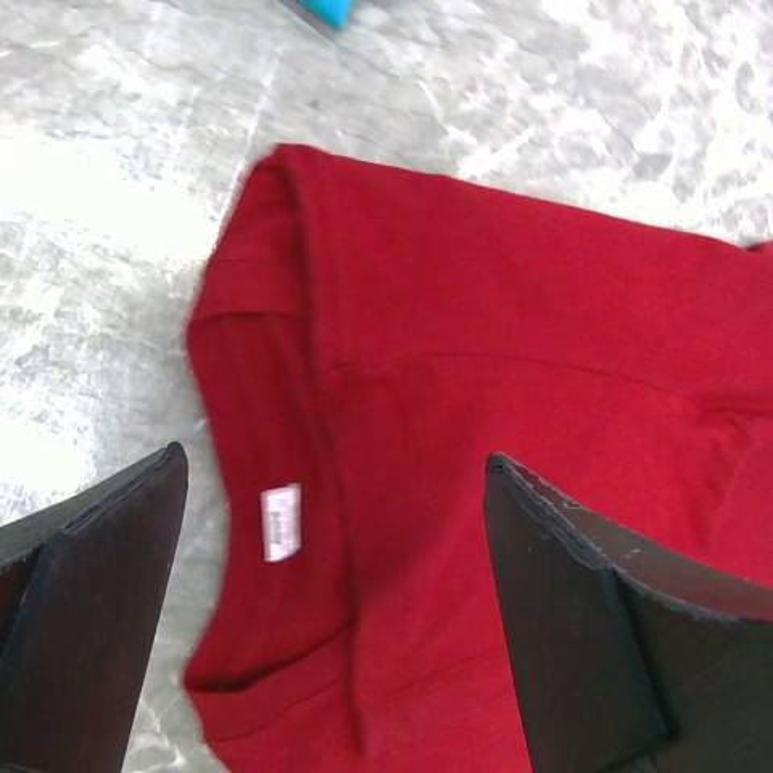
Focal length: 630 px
In the direction the gripper is pointing, how far off is the red cloth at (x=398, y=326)?
A) 10 centimeters
B) 44 centimeters
C) 5 centimeters
D) 21 centimeters
A

what sideways move puts the gripper in line with the red cloth?
A) 2 centimeters to the left
B) 2 centimeters to the right
B

